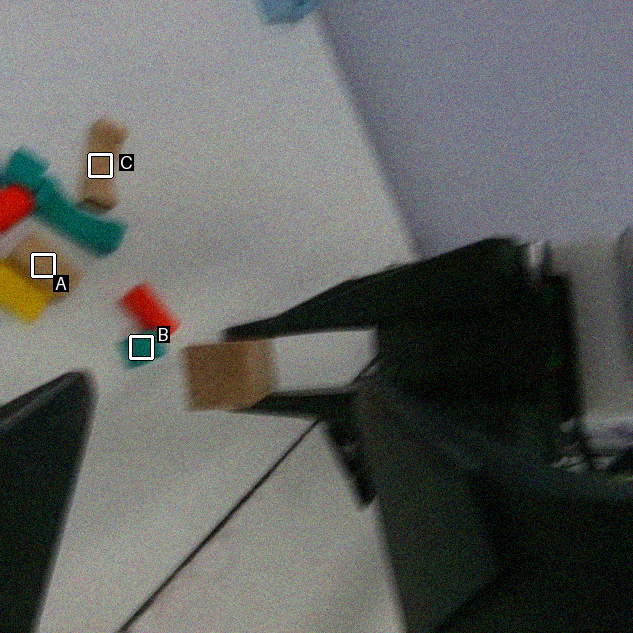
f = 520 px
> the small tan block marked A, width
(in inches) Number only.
1.2
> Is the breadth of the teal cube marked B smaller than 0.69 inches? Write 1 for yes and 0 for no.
0
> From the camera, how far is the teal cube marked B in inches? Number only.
16.8
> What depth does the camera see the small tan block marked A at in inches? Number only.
15.0
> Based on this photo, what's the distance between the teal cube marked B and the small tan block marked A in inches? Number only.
3.9
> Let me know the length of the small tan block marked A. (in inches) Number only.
1.9
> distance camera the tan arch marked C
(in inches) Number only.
17.4
